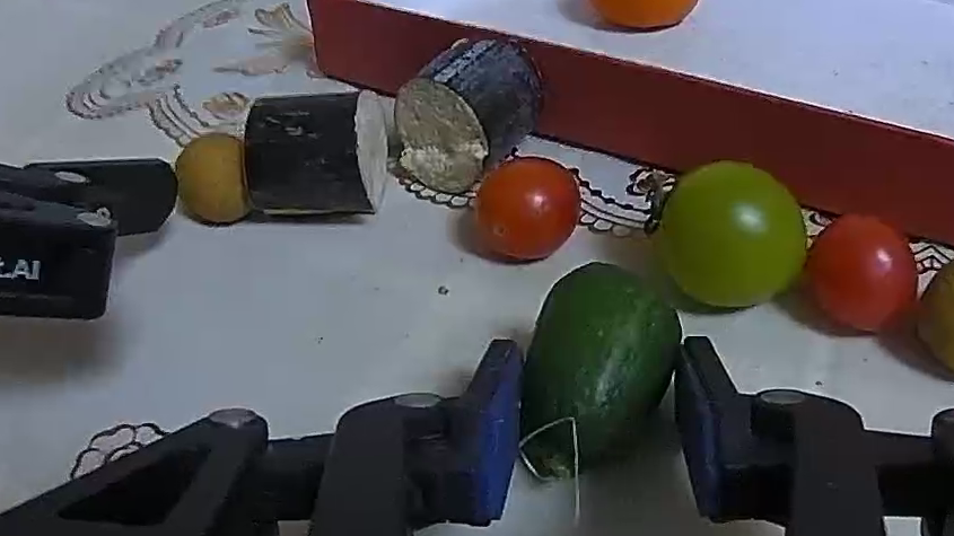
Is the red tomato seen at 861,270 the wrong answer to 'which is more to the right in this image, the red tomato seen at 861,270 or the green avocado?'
No.
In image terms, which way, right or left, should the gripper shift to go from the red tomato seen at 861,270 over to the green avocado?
Left.
